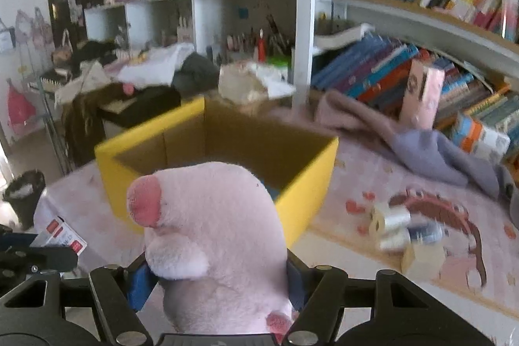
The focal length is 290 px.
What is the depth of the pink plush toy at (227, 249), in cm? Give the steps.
Real size ≈ 5.4 cm
Endpoints: (155, 275), (283, 231)
Size in pixels = √((283 - 155)² + (275 - 231)²) = 135 px
Depth = focal length · real size / size in pixels = 290 · 5.4 / 135 = 11.6 cm
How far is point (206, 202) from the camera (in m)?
0.109
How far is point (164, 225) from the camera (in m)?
0.106
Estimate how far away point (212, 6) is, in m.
0.880
